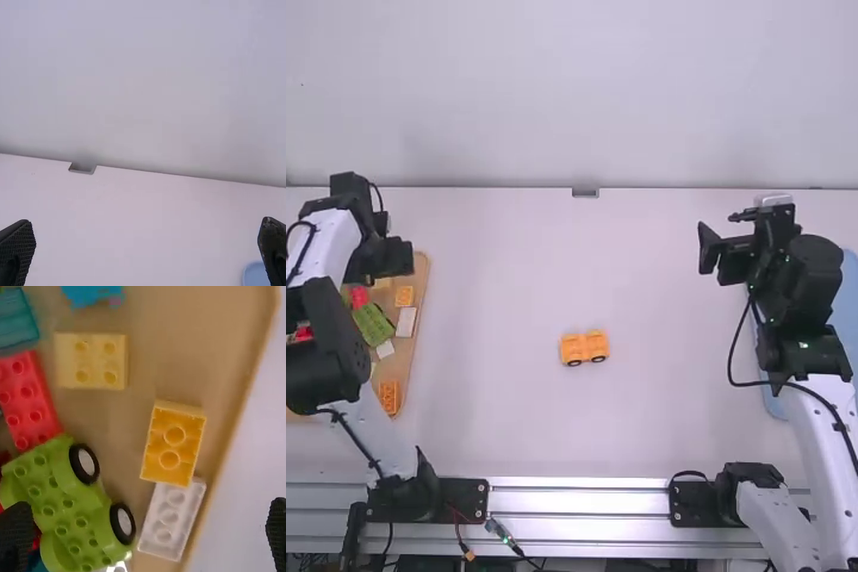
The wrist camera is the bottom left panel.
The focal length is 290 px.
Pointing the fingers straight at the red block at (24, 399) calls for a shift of 8.2 cm left and 0.0 cm up.
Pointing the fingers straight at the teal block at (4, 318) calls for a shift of 8.6 cm left and 5.0 cm up.
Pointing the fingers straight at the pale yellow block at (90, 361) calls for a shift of 3.5 cm left and 2.6 cm up.
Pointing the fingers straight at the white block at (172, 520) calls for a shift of 1.5 cm right and 8.0 cm down.
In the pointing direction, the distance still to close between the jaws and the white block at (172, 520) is 7.3 cm.
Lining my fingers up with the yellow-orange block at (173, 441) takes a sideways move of 1.3 cm right.
